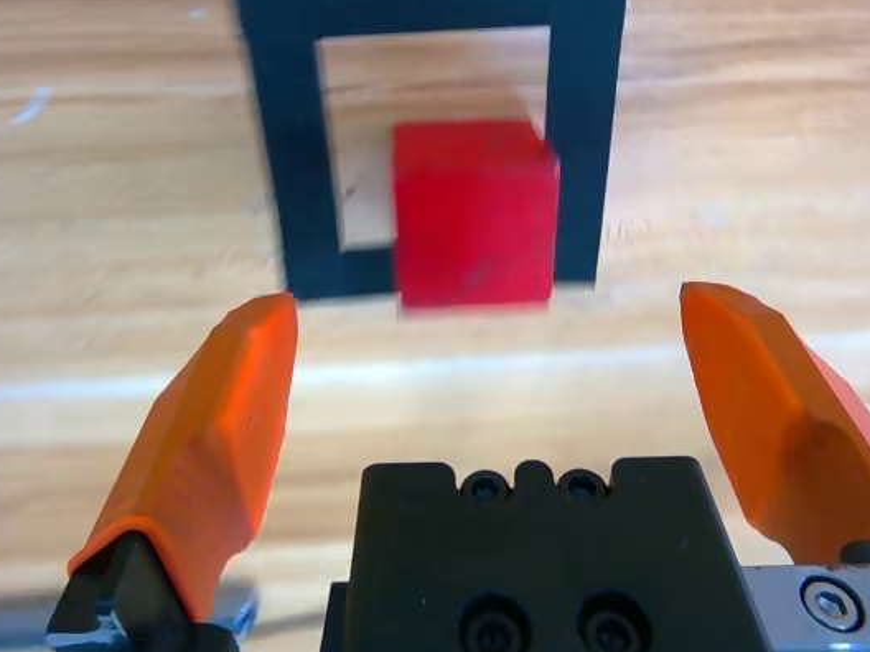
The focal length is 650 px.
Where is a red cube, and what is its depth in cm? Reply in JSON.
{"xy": [475, 181], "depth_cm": 15.4}
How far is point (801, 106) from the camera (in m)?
0.190
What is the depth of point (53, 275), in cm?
20.2
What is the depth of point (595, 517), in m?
0.071
